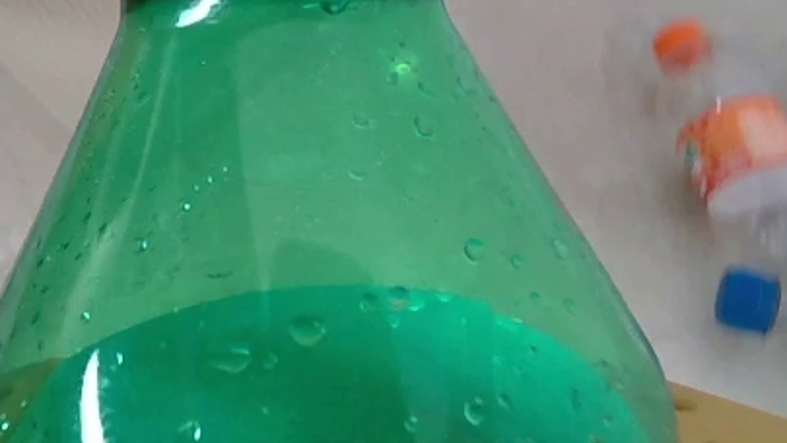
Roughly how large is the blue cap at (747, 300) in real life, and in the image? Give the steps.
Actual size ≈ 3.1 cm
Opposite edges: (740, 331), (755, 271)
Size in pixels = √((755 − 740)² + (331 − 271)²) = 62 px
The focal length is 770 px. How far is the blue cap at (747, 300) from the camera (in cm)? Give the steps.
Distance = focal length × actual size ÷ size in pixels = 770 × 3.1 ÷ 62 = 38.5 cm
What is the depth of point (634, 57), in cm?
51.0
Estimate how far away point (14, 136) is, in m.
0.59
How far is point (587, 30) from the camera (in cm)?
53.0
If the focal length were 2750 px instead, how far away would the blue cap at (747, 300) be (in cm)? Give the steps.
Distance = focal length × actual size ÷ size in pixels = 2750 × 3.1 ÷ 62 = 137.5 cm
